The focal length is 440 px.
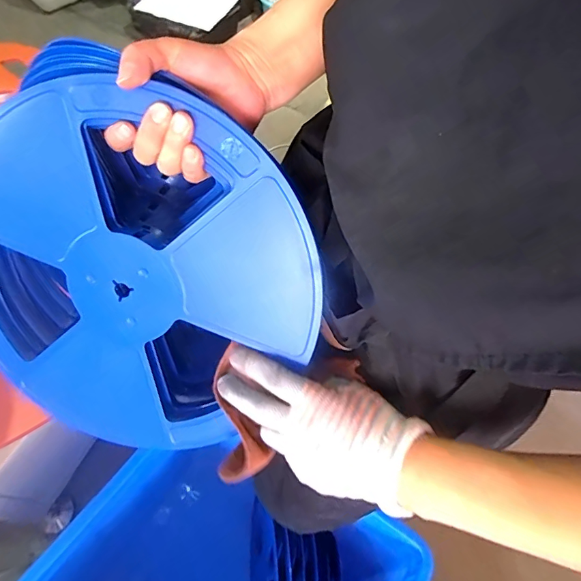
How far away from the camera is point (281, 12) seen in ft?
1.073

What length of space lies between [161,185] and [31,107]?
12.2 cm

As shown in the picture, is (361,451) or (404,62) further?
(361,451)

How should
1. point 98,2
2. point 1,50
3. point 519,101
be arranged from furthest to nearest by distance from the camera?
point 98,2, point 1,50, point 519,101

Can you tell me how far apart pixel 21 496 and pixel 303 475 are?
727mm

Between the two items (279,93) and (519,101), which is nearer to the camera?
(519,101)

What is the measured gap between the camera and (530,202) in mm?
182

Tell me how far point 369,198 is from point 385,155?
2.5cm

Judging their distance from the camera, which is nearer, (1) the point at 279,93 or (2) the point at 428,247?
(2) the point at 428,247

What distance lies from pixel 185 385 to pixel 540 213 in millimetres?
378

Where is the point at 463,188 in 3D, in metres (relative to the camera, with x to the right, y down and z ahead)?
(0.080, -0.048, 0.207)

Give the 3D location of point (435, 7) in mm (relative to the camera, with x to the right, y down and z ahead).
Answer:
(66, -130, 200)

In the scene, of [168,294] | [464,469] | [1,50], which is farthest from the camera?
[1,50]

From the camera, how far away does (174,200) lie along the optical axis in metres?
0.406

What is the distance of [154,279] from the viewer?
35.1 centimetres

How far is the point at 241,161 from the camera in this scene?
31.0 cm

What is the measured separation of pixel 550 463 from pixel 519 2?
0.284 m

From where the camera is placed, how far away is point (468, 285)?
197 mm

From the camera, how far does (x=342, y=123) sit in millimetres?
256

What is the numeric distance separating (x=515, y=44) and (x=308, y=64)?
0.189m

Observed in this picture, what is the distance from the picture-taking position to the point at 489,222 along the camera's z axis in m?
0.195

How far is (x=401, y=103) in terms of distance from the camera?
0.226 meters

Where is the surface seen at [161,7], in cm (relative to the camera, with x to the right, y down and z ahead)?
(-54.5, -119.5, 178.3)
